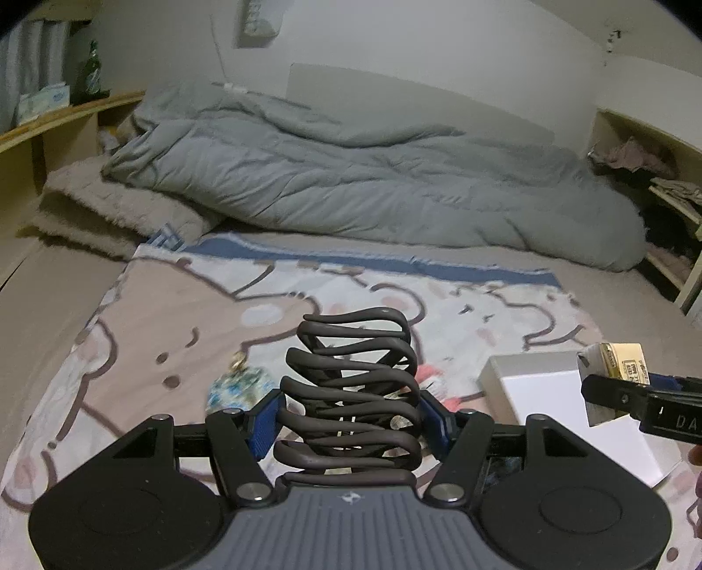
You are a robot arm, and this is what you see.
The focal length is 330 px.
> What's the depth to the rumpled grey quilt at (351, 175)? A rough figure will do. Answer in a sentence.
The depth of the rumpled grey quilt at (351, 175) is 78 cm.
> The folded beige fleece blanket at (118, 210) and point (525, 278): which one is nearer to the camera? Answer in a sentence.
Between the folded beige fleece blanket at (118, 210) and point (525, 278), the lens is nearest to the folded beige fleece blanket at (118, 210).
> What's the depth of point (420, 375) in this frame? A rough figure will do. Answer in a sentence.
The distance from the camera to point (420, 375) is 38 cm.
